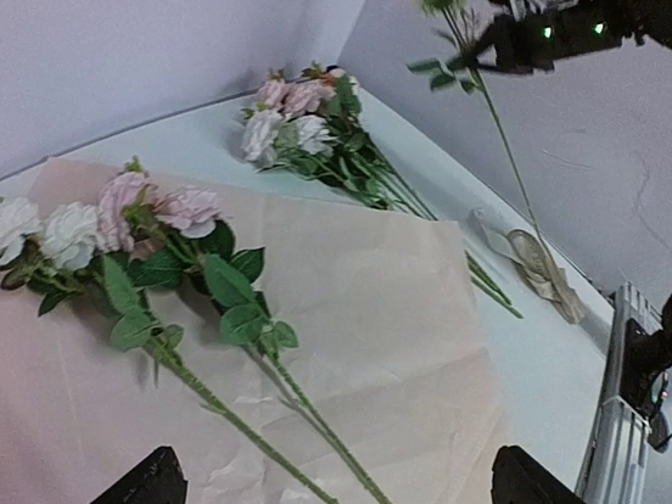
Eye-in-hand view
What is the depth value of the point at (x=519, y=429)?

40.6 cm

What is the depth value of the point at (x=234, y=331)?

32.8 cm

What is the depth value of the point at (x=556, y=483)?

6.9 cm

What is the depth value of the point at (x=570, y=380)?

48.7 cm

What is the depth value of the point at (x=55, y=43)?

31.9 cm

